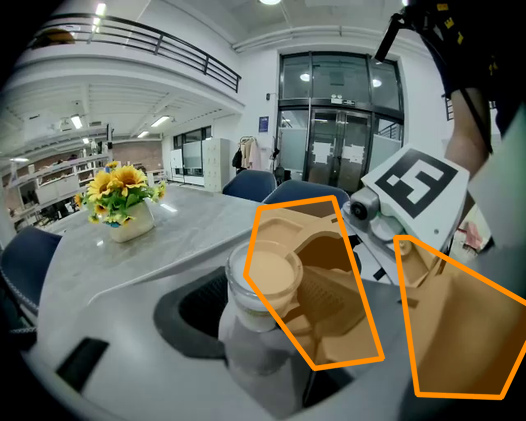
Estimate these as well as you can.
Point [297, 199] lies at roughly 0.5 m from the camera.
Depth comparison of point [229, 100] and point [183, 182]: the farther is point [183, 182].
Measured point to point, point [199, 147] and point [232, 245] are 6.0 m apart.
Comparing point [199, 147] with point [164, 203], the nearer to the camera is point [164, 203].
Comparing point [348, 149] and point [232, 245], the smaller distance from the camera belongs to point [232, 245].
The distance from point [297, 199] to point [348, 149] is 3.4 m.
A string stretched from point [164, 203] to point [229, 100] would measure 3.7 m.
